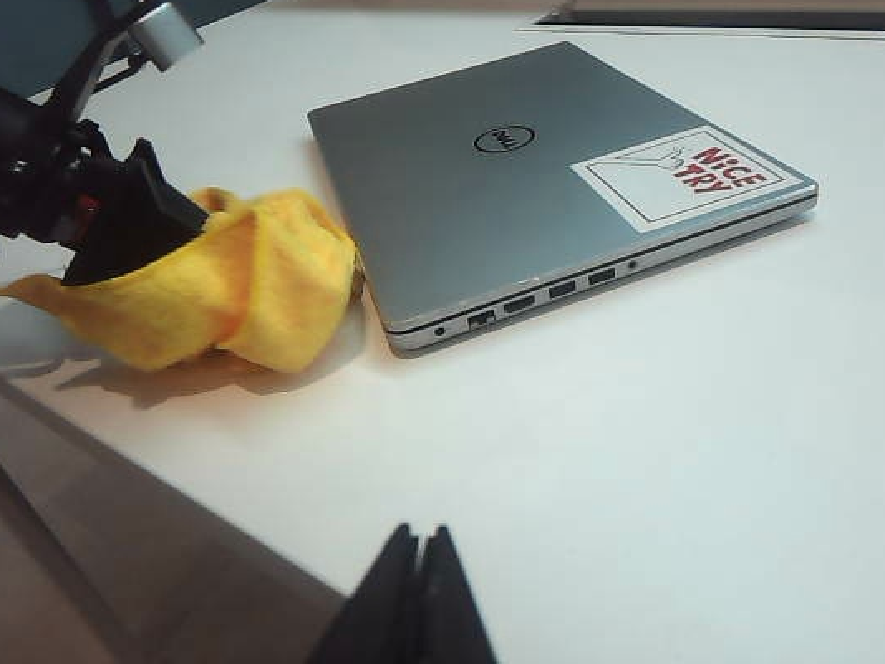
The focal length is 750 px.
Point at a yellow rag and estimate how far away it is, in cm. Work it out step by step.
Location: (259, 290)
Edge pixels: (19, 280), (353, 280)
Size in the image = 353 - 19 = 334 px
Physical size ≈ 14.2 cm
Distance = focal length · physical size / size in the image = 750 · 14.2 / 334 = 31.9 cm
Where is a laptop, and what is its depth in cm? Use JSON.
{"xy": [512, 184], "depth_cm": 43.2}
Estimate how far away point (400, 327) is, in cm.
34.0
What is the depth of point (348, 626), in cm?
7.9
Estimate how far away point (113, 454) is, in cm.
33.4
